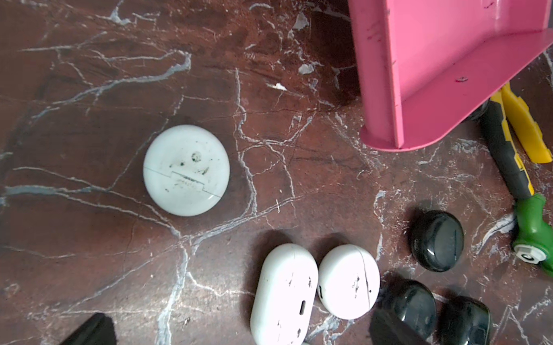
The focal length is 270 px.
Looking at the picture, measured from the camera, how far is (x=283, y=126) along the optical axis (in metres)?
0.196

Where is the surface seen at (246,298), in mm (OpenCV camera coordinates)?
(-22, 81, 186)

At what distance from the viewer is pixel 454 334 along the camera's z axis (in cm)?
26.3

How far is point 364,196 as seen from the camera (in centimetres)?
23.3

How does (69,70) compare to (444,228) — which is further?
(444,228)

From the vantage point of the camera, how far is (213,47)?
171mm

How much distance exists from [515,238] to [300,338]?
0.282 m

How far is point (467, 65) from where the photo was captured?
0.722 ft

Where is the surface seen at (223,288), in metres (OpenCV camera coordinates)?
(-0.036, 0.073, 0.178)

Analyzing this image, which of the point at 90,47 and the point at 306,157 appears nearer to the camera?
the point at 90,47

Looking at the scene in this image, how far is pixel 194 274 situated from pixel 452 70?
9.10 inches

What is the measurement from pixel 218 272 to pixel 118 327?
6.5 cm

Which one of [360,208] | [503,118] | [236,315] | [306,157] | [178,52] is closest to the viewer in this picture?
[178,52]

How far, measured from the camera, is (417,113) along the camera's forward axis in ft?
0.615

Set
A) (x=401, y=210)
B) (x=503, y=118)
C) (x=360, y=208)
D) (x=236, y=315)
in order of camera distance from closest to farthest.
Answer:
(x=236, y=315) < (x=360, y=208) < (x=401, y=210) < (x=503, y=118)

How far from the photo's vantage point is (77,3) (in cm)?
13.5

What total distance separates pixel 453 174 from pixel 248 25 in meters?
0.232

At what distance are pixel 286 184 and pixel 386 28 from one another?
106 millimetres

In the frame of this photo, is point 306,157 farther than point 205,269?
Yes

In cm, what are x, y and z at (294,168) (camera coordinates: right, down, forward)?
(1.1, -0.3, 20.1)

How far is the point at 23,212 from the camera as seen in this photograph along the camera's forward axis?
125 millimetres

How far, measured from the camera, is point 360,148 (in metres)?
0.230

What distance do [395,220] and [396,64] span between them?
146 millimetres
